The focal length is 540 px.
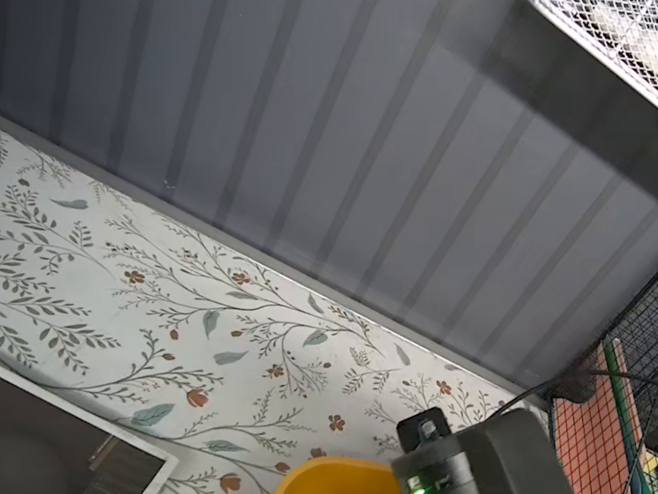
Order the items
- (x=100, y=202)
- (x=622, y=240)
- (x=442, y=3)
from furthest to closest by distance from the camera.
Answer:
1. (x=100, y=202)
2. (x=622, y=240)
3. (x=442, y=3)

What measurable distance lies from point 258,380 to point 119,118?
29.9 cm

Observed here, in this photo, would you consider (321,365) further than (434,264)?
No

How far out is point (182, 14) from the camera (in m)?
0.563

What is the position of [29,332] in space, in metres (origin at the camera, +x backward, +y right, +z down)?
(-0.461, -0.210, 0.062)

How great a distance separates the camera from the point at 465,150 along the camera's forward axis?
1.779 ft

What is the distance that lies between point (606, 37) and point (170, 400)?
1.358 feet

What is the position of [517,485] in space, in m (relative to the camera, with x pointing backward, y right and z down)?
(-0.195, 0.073, 0.089)

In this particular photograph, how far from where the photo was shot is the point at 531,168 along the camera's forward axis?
530 millimetres

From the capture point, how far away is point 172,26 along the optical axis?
1.875ft

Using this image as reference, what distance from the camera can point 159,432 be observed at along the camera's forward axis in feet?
1.420

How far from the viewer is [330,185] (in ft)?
1.980

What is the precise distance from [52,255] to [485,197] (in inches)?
15.40

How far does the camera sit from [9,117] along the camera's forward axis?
667 millimetres

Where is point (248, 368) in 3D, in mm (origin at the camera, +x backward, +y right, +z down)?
(-506, -66, 103)

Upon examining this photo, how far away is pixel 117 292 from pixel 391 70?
0.303 m

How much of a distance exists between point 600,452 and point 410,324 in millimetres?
270

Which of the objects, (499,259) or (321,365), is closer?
(321,365)

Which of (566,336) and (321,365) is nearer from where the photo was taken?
(321,365)

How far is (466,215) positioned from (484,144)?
7.7cm

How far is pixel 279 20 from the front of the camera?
21.19 inches

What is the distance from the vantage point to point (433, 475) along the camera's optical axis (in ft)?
0.702

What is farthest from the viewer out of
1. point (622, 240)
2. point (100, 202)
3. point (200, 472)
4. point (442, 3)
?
point (100, 202)
